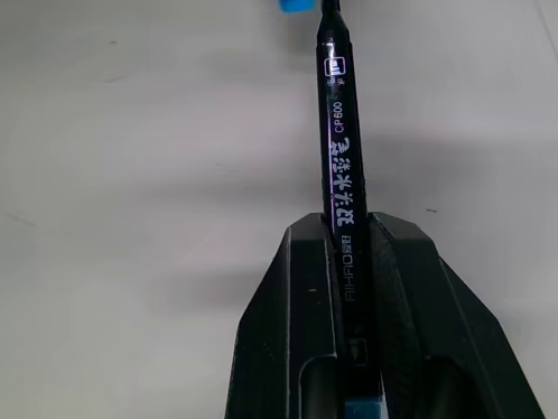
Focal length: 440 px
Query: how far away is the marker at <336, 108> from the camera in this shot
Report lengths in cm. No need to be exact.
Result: ~10 centimetres
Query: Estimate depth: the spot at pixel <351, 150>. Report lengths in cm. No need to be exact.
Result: ~10 centimetres
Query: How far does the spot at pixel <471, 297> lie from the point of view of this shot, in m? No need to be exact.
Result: ~0.07 metres
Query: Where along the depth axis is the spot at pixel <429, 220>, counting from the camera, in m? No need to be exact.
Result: ~0.20 metres
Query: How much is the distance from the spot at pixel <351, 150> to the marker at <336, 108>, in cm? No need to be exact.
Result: ~1 centimetre
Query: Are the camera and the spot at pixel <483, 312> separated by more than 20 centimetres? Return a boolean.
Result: False
